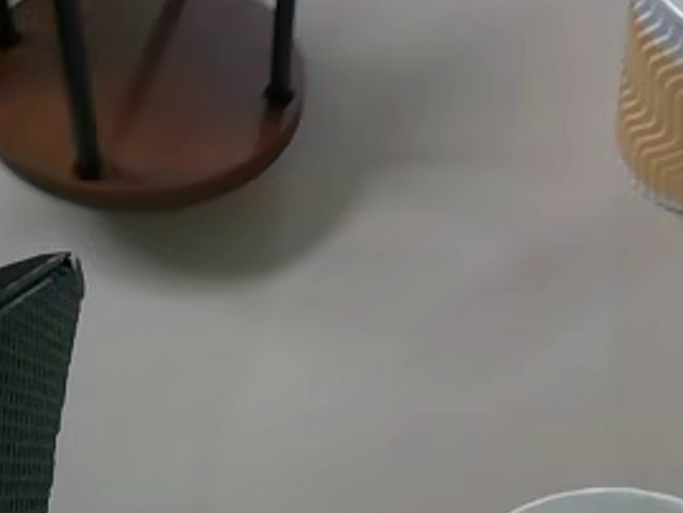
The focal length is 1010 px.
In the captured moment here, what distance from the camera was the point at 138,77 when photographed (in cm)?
31.3

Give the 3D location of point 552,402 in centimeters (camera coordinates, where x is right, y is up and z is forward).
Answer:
(5.9, -4.1, 28.8)

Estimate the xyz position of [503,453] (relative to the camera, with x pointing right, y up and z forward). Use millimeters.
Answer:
(44, -54, 280)

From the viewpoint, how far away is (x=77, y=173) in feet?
0.95

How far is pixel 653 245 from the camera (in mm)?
316

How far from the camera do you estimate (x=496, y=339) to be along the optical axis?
0.30 m

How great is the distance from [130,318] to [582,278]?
0.14 meters

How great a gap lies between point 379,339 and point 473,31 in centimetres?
12.8

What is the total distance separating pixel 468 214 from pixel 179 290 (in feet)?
0.31

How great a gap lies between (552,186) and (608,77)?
5.3 cm

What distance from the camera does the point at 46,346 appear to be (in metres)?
0.09

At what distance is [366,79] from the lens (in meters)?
0.35

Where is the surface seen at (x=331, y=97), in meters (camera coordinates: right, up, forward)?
(-0.003, 0.055, 0.343)

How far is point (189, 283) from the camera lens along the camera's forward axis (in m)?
0.30

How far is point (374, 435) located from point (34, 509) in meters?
0.20

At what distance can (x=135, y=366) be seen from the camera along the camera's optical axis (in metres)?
0.29

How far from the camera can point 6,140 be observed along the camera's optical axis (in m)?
0.29
